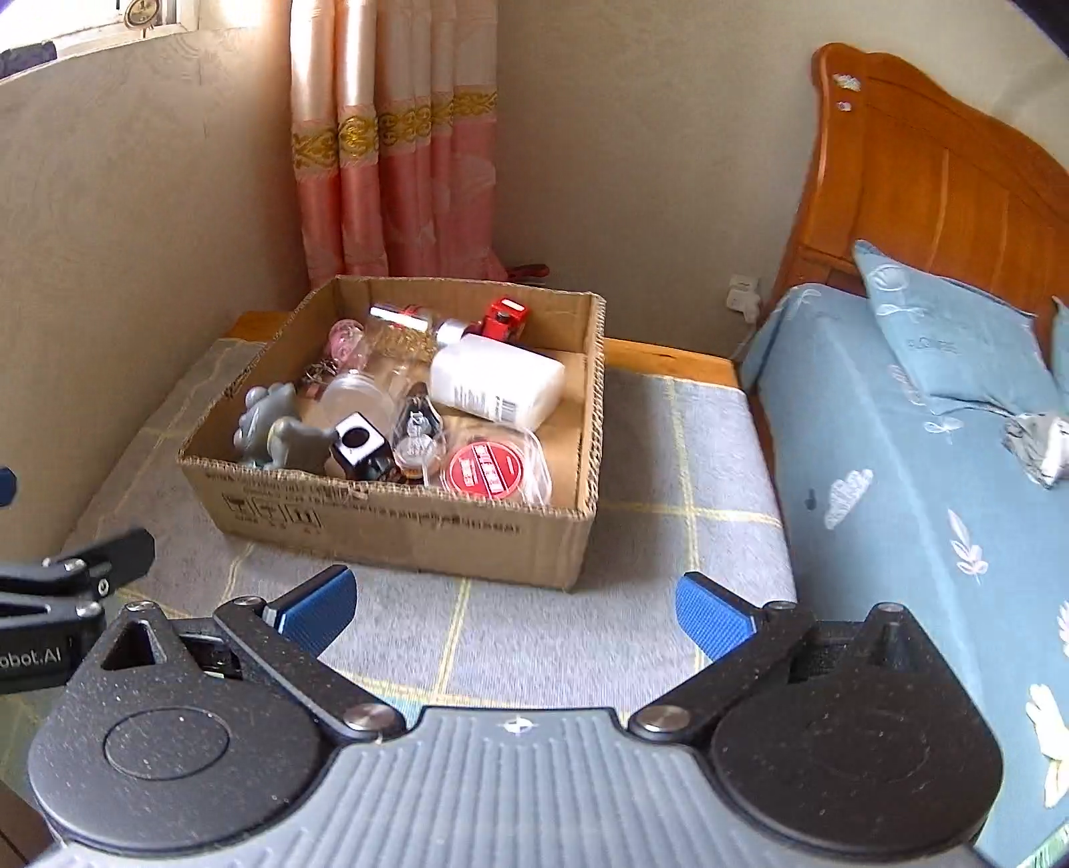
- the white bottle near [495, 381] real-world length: 9.6 centimetres
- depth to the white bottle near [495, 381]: 34.5 centimetres
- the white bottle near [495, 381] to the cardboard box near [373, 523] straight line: 13.6 centimetres
